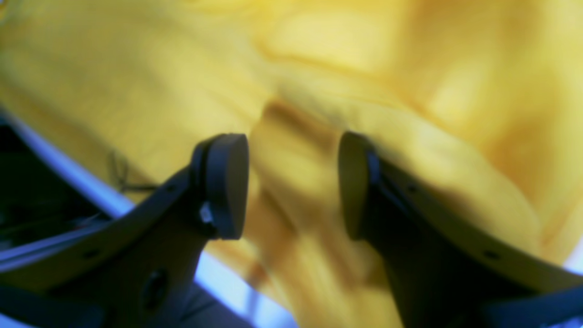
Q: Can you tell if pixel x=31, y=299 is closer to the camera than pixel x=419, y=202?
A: yes
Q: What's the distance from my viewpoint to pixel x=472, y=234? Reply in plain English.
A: Its depth is about 58 mm.
